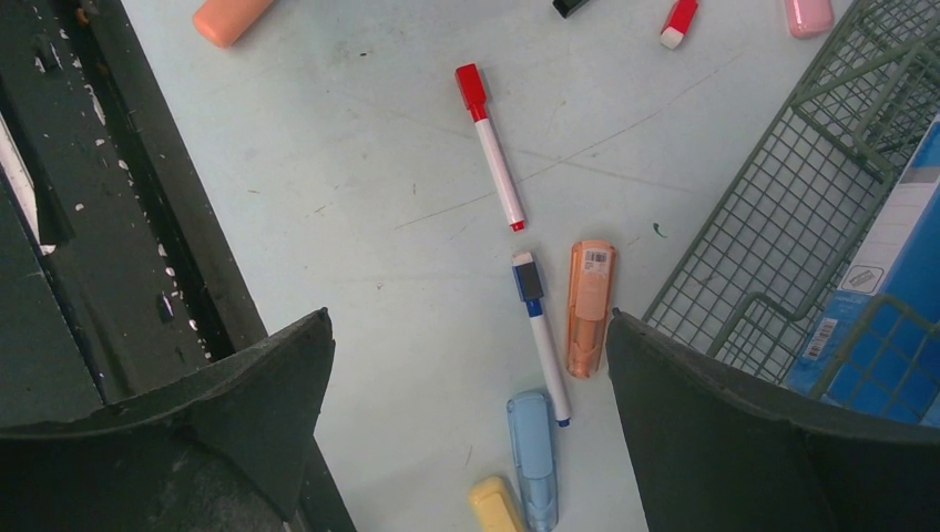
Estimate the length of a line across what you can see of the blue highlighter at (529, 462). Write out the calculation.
Actual span ≈ 2.3 cm
Opposite edges: (515, 464), (554, 459)
Apparent span = sqrt((554 - 515)^2 + (464 - 459)^2) = 39 px
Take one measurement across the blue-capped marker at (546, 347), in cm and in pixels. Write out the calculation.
Actual span ≈ 11.1 cm
Opposite edges: (520, 252), (567, 425)
Apparent span = sqrt((567 - 520)^2 + (425 - 252)^2) = 179 px
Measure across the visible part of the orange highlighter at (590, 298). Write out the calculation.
Actual span ≈ 8.5 cm
Opposite edges: (585, 378), (594, 240)
Apparent span = sqrt((594 - 585)^2 + (378 - 240)^2) = 138 px
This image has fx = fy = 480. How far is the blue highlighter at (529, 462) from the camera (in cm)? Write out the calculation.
Depth = focal length * actual span / apparent span = 480 * 2.3 / 39 = 28.3 cm
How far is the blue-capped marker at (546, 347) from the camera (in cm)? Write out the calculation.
Depth = focal length * actual span / apparent span = 480 * 11.1 / 179 = 29.8 cm
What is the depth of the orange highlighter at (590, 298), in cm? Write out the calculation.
Depth = focal length * actual span / apparent span = 480 * 8.5 / 138 = 29.6 cm
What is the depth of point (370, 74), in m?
0.29
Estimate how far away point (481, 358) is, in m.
0.30
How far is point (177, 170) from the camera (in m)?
0.28
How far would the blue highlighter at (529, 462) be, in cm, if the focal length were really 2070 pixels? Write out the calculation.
Depth = focal length * actual span / apparent span = 2070 * 2.3 / 39 = 122.1 cm
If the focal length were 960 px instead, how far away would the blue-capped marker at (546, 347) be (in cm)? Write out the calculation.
Depth = focal length * actual span / apparent span = 960 * 11.1 / 179 = 59.5 cm
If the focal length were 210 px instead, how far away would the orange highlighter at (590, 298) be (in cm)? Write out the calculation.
Depth = focal length * actual span / apparent span = 210 * 8.5 / 138 = 12.9 cm
